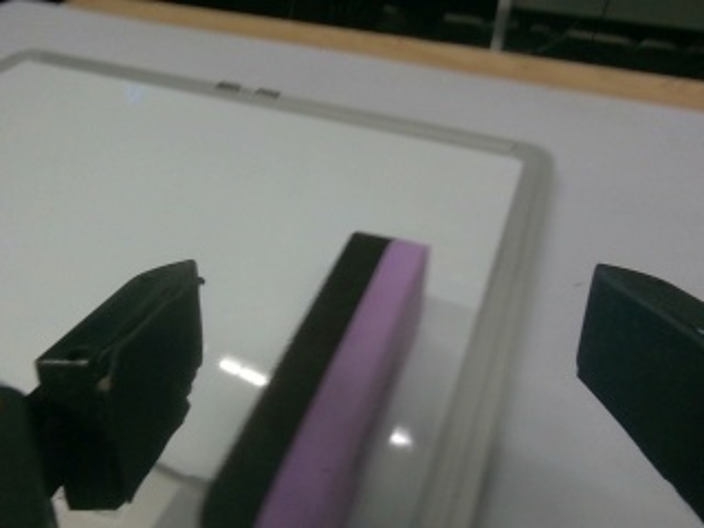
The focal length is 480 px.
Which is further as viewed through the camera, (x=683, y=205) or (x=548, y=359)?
(x=683, y=205)

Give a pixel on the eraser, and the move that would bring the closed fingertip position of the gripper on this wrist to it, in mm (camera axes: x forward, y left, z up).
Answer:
(339, 386), offset (20, 10, -27)

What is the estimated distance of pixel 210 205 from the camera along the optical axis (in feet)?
0.868

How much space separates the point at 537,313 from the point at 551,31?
1.656 metres

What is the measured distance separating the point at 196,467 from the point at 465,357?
0.110 meters

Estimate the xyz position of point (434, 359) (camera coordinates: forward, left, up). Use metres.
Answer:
(0.196, -0.034, -0.039)

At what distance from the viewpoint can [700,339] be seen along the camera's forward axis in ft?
0.227

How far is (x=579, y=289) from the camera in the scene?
22.9cm

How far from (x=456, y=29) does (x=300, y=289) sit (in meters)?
1.725

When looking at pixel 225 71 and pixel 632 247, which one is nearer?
pixel 632 247

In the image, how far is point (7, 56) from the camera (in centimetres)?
43.7

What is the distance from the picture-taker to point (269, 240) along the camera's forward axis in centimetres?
24.5

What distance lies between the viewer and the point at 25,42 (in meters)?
0.458

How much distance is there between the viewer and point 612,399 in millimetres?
86

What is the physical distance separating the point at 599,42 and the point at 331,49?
4.799 feet

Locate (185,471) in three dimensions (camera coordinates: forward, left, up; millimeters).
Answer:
(167, 59, -74)

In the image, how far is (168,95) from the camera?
352mm

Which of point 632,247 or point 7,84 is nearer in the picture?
point 632,247
